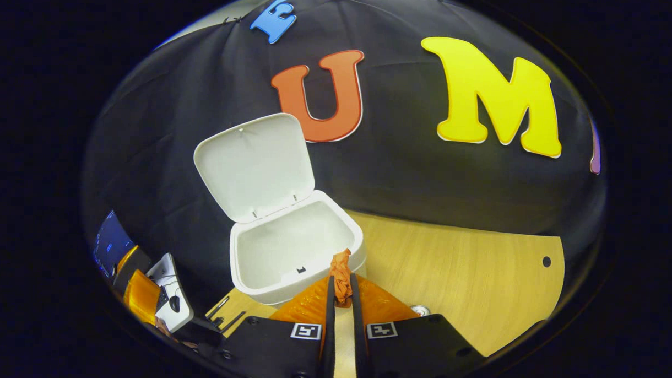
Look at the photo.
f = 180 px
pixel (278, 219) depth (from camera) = 14 inches
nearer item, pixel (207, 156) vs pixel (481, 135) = pixel (207, 156)
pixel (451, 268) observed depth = 17 inches
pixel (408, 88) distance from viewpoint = 13 inches
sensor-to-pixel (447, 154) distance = 14 inches
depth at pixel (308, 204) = 14 inches
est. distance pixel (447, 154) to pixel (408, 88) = 8 inches
